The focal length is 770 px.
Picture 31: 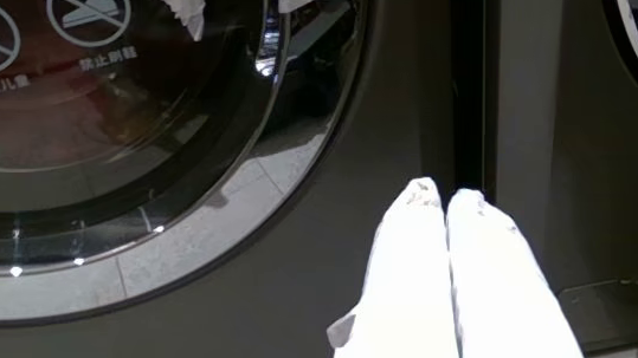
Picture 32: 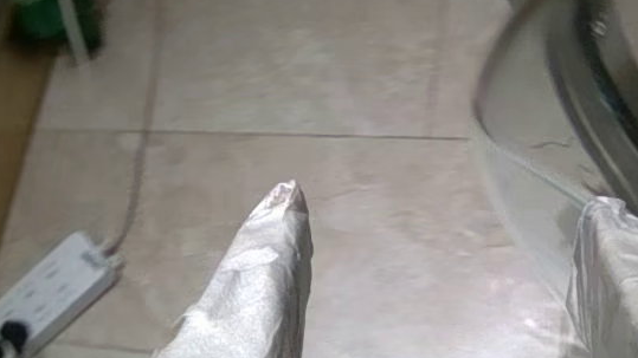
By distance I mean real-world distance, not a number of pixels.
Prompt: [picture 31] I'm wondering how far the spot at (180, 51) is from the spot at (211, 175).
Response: 4.4 inches

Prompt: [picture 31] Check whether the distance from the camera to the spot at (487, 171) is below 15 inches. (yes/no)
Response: no

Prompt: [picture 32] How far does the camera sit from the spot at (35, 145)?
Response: 48.6 inches

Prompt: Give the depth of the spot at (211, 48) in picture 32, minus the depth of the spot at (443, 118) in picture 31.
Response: 20.6 inches

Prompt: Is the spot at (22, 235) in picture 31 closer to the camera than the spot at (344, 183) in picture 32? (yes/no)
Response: yes

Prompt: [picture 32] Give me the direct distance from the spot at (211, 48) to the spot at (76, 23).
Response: 8.1 inches

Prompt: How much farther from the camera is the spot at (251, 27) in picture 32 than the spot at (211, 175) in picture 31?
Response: 22.2 inches

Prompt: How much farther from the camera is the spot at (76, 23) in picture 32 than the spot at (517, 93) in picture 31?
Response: 22.2 inches

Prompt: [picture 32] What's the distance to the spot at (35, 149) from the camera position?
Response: 48.5 inches

